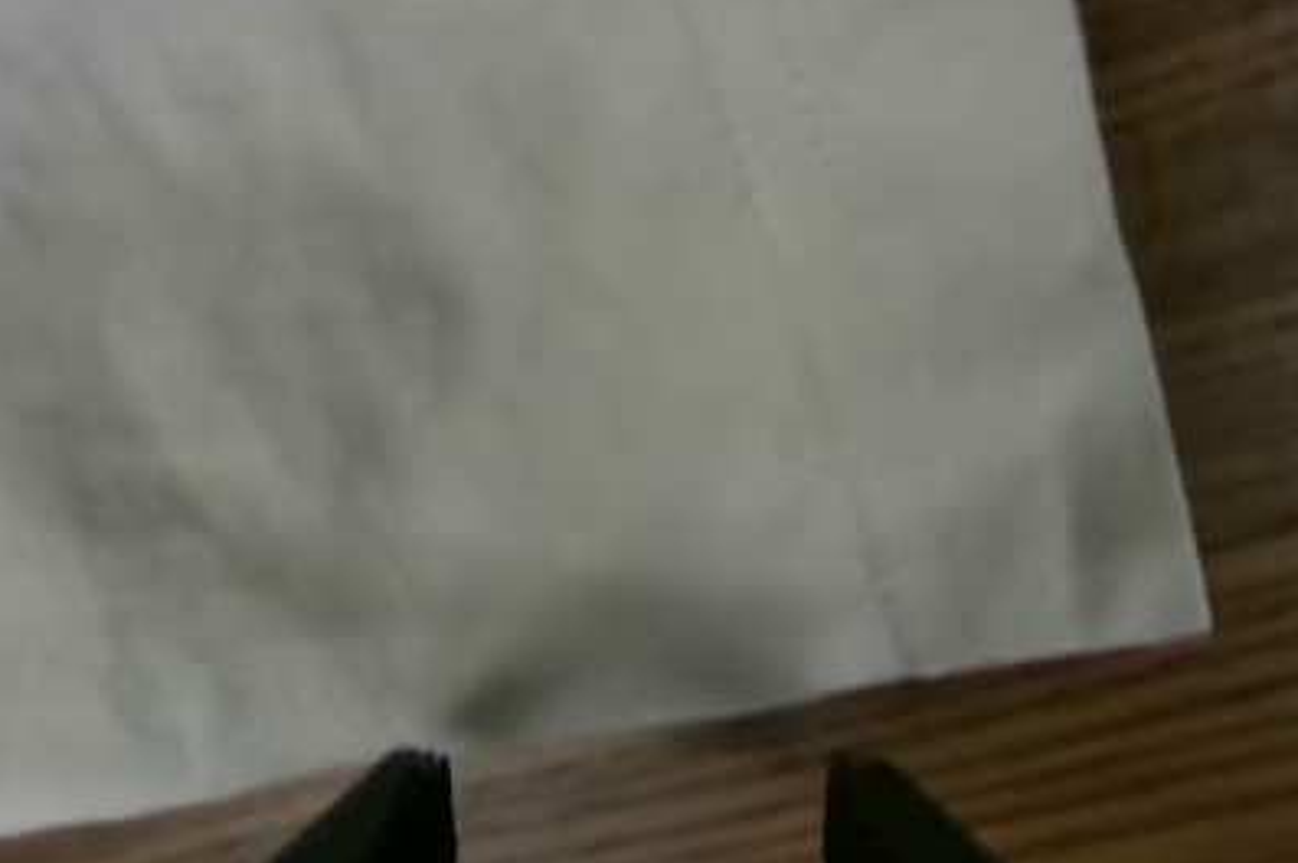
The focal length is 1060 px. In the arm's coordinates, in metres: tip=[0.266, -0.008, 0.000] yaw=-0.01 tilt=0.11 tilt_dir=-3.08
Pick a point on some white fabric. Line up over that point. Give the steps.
White fabric: at (374, 315)
Going straight down, the gripper lands at: (646, 730)
Error right in the picture: about -0.024 m
Error up in the picture: about 0.040 m
Picture right, in the arm's axes = (cos(yaw), sin(yaw)) = (cos(-0.01), sin(-0.01)) = (1.000, -0.010)
Picture up, in the arm's axes = (-sin(yaw), cos(yaw)) = (0.010, 1.000)
Move = error right * picture right + error up * picture up = -0.024 * (1.000, -0.010) + 0.040 * (0.010, 1.000) = (-0.024, 0.040) m
Goal = tip + move = (0.266, -0.008) + (-0.024, 0.040) = (0.242, 0.032) m
Length of the move = sqrt((-0.024)^2 + 0.040^2) = 0.047 m
Lined up before the move (within 0.02 m)? 0.047 >= 0.02, so no
